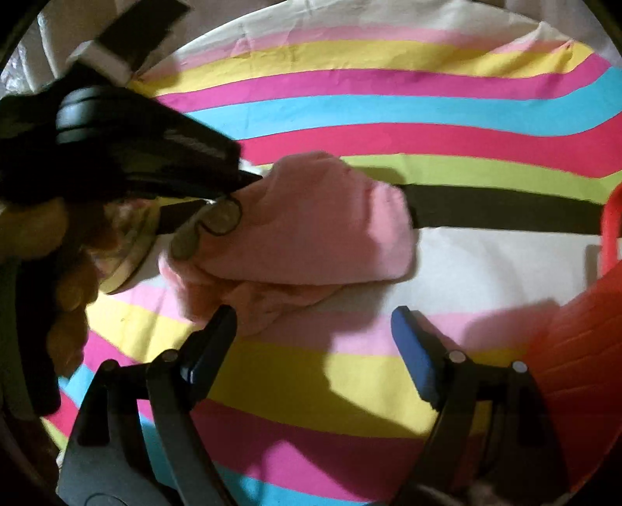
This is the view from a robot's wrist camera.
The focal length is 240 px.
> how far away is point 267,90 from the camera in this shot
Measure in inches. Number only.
11.9
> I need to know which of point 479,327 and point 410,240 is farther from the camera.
point 410,240
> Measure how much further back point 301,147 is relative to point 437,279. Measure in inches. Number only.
4.6
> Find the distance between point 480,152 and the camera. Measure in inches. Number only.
7.2
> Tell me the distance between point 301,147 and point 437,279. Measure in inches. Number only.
7.6
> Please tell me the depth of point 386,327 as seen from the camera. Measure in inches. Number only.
4.9
